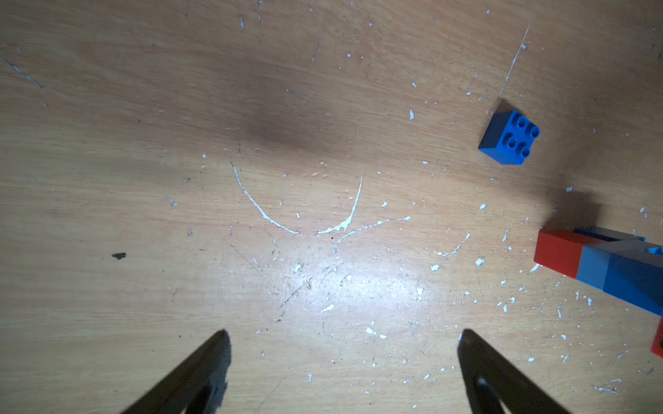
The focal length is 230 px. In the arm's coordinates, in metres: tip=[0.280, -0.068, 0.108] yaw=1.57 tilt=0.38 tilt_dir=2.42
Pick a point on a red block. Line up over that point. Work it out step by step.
Red block: pixel (560, 245)
Where the gripper would land: (304, 248)
Offset right in the image ~ 0.248 m
Offset up in the image ~ -0.012 m
Image right, in the arm's axes = (cos(yaw), sin(yaw)) = (cos(1.57), sin(1.57)) = (0.001, 1.000)
Image up, in the arm's axes = (-sin(yaw), cos(yaw)) = (-1.000, 0.001)
Move = offset right * image right + offset up * image up = 0.248 * (0.001, 1.000) + (-0.012) * (-1.000, 0.001) = (0.012, 0.248) m
Goal = tip + move = (0.280, -0.068) + (0.012, 0.248) = (0.292, 0.180) m
Length of the move = sqrt(0.012**2 + 0.248**2) = 0.248 m
Lined up already (within 0.02 m)? 0.248 >= 0.02, so no
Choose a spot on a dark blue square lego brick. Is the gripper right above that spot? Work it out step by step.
Dark blue square lego brick: pixel (509, 135)
Where the gripper would land: (304, 248)
Offset right in the image ~ 0.166 m
Offset up in the image ~ 0.084 m
Image right, in the arm's axes = (cos(yaw), sin(yaw)) = (cos(1.57), sin(1.57)) = (0.001, 1.000)
Image up, in the arm's axes = (-sin(yaw), cos(yaw)) = (-1.000, 0.001)
Move = offset right * image right + offset up * image up = 0.166 * (0.001, 1.000) + 0.084 * (-1.000, 0.001) = (-0.084, 0.166) m
Goal = tip + move = (0.280, -0.068) + (-0.084, 0.166) = (0.196, 0.098) m
Length of the move = sqrt((-0.084)**2 + 0.166**2) = 0.186 m
Lined up (within 0.02 m)? 0.186 >= 0.02, so no
